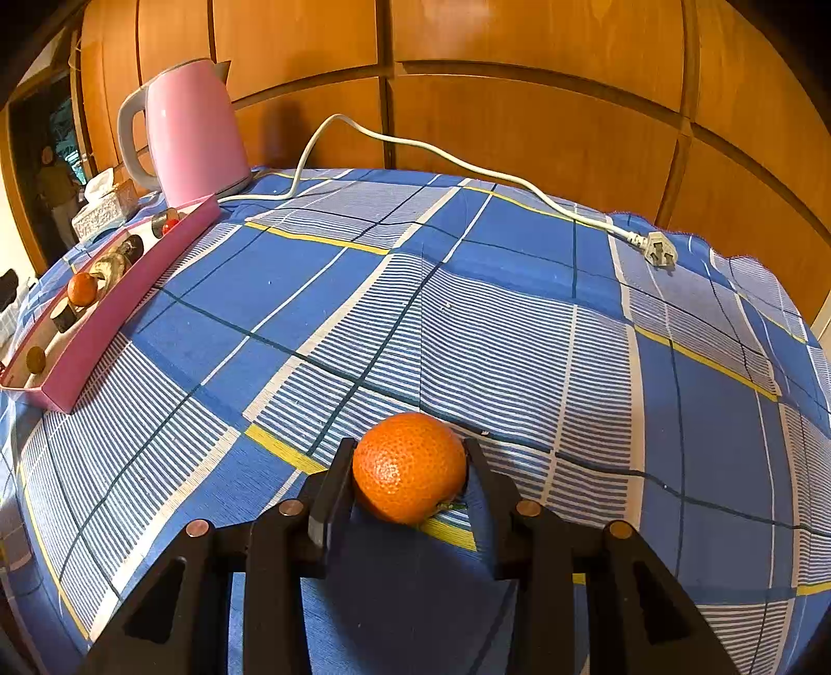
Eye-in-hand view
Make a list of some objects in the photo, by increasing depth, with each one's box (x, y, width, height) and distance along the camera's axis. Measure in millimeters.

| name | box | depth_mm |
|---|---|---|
| small orange fruit | [353, 412, 113, 113] | 90 |
| white power plug | [643, 231, 35, 37] | 218 |

